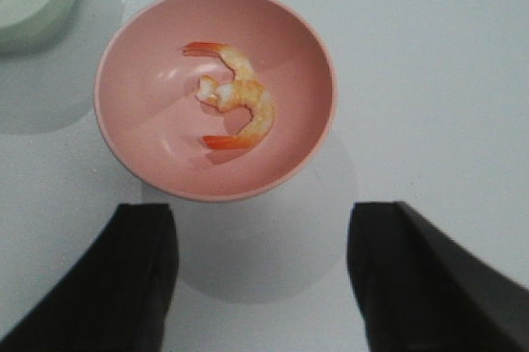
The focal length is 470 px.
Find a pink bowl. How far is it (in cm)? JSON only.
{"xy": [153, 121], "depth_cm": 30.6}
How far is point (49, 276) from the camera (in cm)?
27.5
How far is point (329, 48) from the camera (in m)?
0.35
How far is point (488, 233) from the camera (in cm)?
29.8
